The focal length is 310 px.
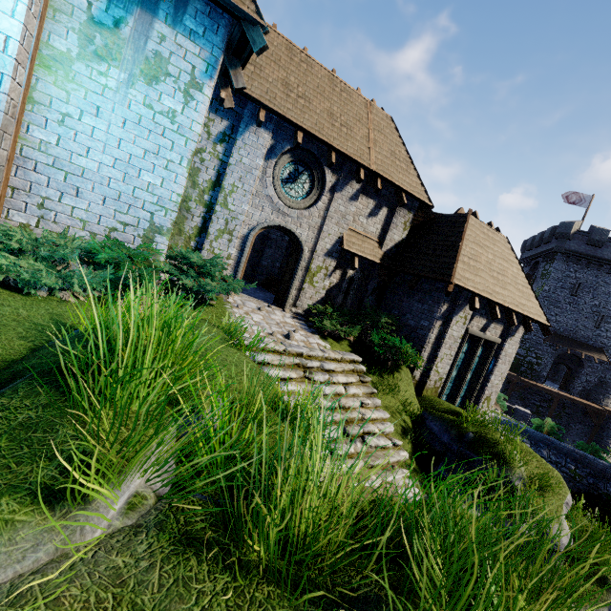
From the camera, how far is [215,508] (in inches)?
66.1

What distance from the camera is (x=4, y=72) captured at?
4.23 metres

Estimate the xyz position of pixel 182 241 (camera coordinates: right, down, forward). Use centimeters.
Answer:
(-385, -202, 959)

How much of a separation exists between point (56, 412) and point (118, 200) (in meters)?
5.53

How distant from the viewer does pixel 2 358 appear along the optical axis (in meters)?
2.79

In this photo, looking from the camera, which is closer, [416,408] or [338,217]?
[416,408]

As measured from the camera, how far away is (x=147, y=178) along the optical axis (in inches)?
247

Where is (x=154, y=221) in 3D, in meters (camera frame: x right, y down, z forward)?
(-3.23, -1.78, 6.52)

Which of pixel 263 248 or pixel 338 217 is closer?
pixel 338 217

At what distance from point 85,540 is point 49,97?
23.1 ft

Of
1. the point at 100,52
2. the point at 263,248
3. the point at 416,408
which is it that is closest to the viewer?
the point at 100,52

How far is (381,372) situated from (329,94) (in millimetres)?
10146

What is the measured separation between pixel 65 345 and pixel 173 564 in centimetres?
250

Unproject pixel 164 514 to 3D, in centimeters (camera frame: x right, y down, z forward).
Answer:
(-79, 117, 171)

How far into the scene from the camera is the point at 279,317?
10.2 m

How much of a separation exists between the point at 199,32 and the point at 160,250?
14.3 feet

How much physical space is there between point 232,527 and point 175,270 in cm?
625

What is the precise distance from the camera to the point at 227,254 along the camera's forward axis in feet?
33.1

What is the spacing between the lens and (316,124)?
33.6 feet

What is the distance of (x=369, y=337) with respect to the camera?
11.6 meters

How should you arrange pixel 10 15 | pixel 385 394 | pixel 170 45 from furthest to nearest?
pixel 385 394, pixel 170 45, pixel 10 15

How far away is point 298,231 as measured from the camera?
11.0 metres

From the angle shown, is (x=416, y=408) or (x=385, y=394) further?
(x=416, y=408)
